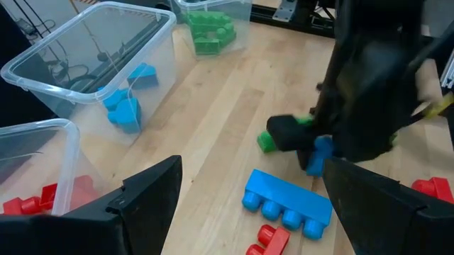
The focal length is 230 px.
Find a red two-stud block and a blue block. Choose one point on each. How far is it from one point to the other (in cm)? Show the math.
Red two-stud block: at (273, 237), depth: about 31.2 cm
Blue block: at (306, 208), depth: about 33.5 cm
Difference across the image: about 6.2 cm
Depth difference = 33.5 - 31.2 = 2.3 cm
Straight-line distance = sqrt(difference across the image^2 + depth difference^2) = sqrt(6.2^2 + 2.3^2) = 6.6 cm
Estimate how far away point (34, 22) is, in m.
2.30
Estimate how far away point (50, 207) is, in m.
0.34
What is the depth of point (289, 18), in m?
0.69
